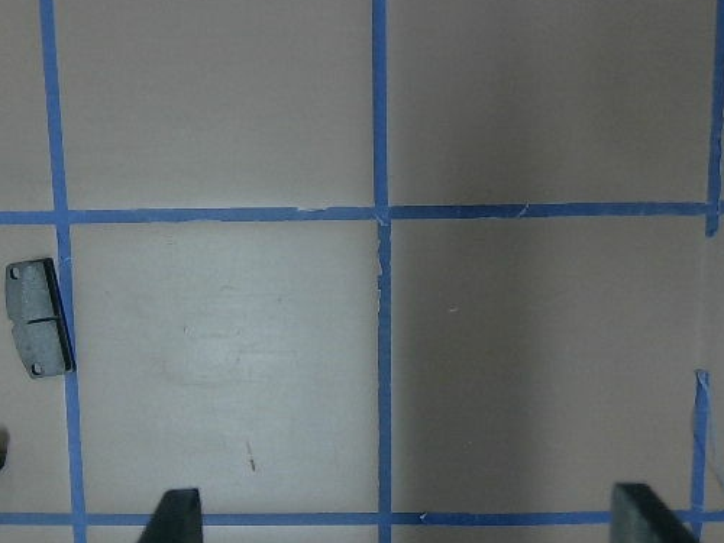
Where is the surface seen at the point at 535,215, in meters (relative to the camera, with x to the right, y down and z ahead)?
(0.127, -0.042, 0.497)

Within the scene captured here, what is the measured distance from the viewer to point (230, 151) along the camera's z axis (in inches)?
19.29

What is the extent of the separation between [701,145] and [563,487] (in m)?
0.276

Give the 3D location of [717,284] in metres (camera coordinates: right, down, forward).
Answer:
(0.264, 0.010, 0.505)

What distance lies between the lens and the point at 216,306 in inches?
19.91

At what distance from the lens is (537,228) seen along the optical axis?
0.498 m

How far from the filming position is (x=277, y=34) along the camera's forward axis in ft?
1.570

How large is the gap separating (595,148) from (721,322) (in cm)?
16.3

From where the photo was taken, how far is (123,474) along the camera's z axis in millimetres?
523

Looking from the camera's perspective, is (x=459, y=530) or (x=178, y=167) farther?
(x=459, y=530)

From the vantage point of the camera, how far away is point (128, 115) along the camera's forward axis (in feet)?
1.595

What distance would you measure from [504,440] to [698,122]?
0.903 ft

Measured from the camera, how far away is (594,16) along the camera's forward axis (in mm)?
478

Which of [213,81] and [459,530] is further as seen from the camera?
[459,530]

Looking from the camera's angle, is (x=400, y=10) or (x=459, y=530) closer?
(x=400, y=10)

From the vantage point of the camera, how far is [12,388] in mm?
513

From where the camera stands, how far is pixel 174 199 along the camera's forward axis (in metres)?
0.495

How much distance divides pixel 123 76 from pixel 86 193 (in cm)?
9.1

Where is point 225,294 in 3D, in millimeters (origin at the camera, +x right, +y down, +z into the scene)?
(-103, 17, 504)

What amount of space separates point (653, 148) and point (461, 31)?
16.4cm

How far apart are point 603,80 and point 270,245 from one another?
270 millimetres
